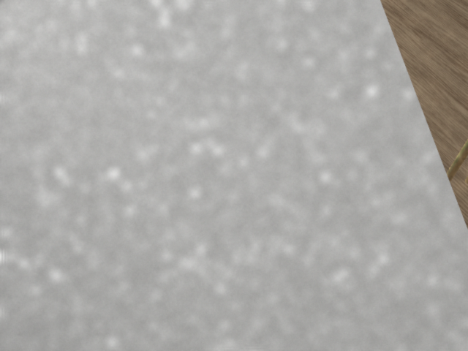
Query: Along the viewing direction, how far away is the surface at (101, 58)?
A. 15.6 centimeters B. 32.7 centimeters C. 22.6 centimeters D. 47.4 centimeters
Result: A. 15.6 centimeters
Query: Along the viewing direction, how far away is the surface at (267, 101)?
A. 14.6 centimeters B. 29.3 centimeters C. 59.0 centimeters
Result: A. 14.6 centimeters
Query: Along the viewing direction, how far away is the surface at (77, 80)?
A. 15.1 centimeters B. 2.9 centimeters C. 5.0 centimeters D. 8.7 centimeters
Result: A. 15.1 centimeters
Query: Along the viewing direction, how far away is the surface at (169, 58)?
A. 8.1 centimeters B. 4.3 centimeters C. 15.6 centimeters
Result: C. 15.6 centimeters
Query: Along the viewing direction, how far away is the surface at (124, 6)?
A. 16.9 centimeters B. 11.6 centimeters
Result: A. 16.9 centimeters
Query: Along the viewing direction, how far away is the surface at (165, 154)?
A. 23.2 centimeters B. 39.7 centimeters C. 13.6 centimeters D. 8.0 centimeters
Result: C. 13.6 centimeters
